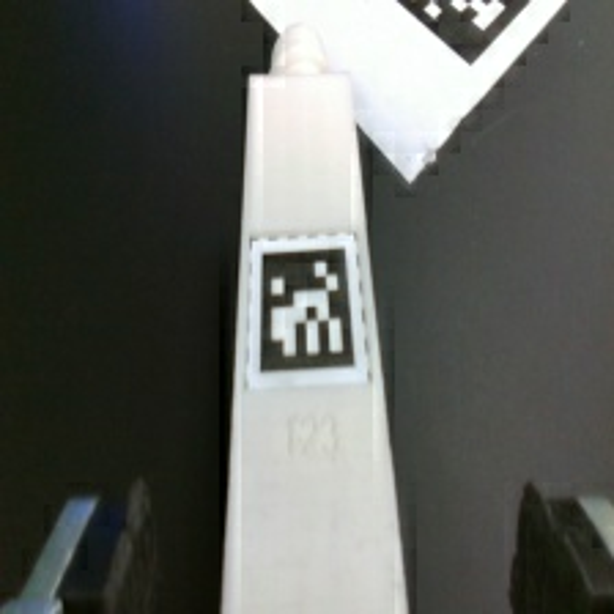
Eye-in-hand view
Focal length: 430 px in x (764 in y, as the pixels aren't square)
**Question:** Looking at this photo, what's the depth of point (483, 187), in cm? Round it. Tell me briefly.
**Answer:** From the viewpoint of this photo, point (483, 187) is 15cm away.

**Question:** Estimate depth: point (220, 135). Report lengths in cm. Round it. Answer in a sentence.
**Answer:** From where the picture was taken, point (220, 135) is about 17cm away.

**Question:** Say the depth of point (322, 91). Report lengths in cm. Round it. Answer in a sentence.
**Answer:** Relative to the camera, point (322, 91) sits at a depth of 12cm.

